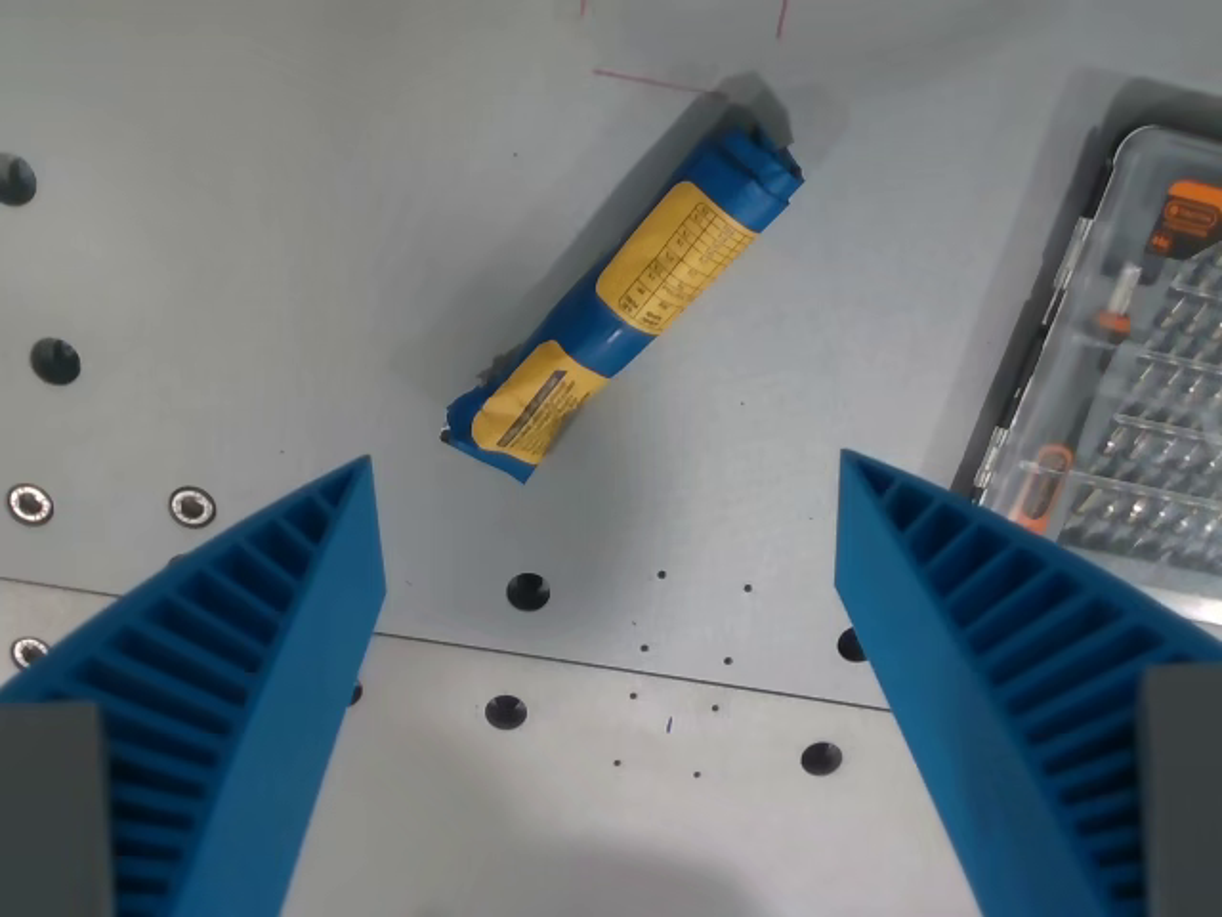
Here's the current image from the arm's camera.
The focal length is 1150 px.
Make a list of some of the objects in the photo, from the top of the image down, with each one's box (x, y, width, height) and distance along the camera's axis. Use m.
- blue plastic bag roll: [443, 128, 359, 353], 0.371 m
- clear plastic toolbox: [978, 128, 244, 493], 0.432 m

